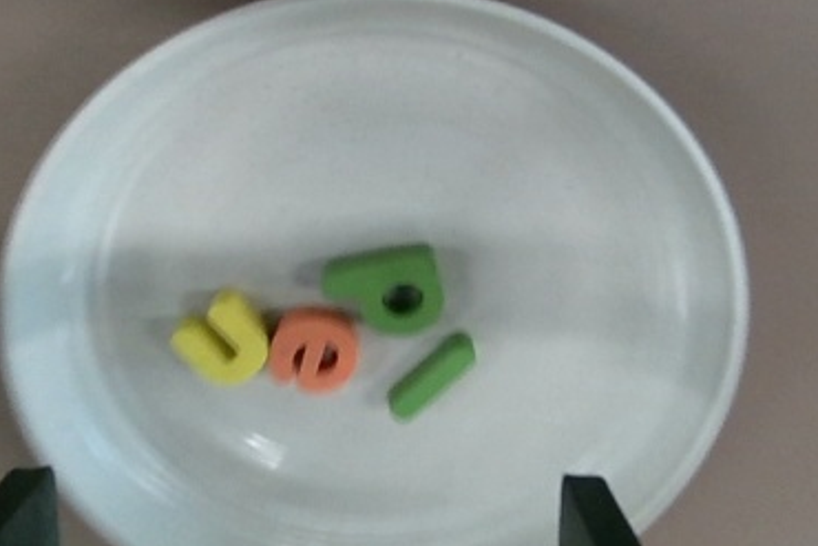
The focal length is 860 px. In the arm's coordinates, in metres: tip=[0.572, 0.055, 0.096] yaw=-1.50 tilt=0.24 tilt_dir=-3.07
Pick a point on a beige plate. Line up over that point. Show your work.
Beige plate: at (635, 197)
Spot straight below the gripper: (330, 290)
Error right in the image ≈ 0.084 m
Error up in the image ≈ 0.026 m
Image right, in the arm's axes = (cos(yaw), sin(yaw)) = (cos(-1.50), sin(-1.50)) = (0.071, -0.997)
Image up, in the arm's axes = (-sin(yaw), cos(yaw)) = (0.997, 0.071)
Move = error right * image right + error up * image up = 0.084 * (0.071, -0.997) + 0.026 * (0.997, 0.071) = (0.032, -0.082) m
Target = tip + move = (0.572, 0.055) + (0.032, -0.082) = (0.604, -0.027) m
Distance to move = sqrt(0.032^2 + (-0.082)^2) = 0.088 m
Already lined up (within 0.02 m)? 0.088 >= 0.02, so no
